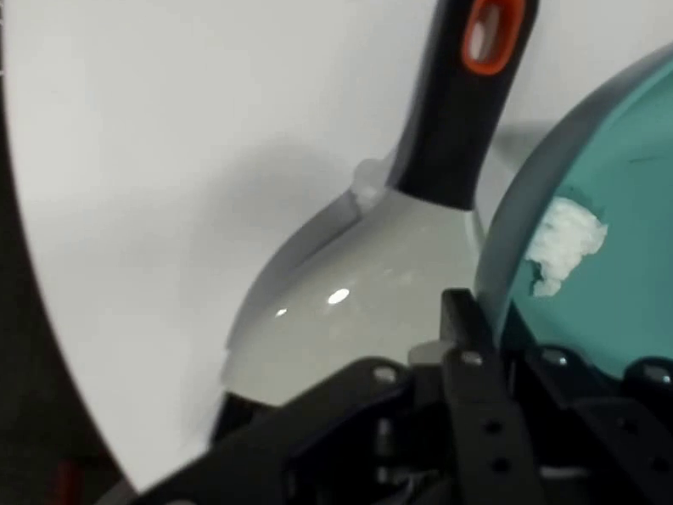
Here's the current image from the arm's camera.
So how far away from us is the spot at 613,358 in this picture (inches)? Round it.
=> 8
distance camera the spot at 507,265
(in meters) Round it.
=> 0.14
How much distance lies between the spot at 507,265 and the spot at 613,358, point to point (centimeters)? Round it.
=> 9
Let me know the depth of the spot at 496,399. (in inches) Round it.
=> 4
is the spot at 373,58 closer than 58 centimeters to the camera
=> Yep
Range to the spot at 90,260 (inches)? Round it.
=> 12
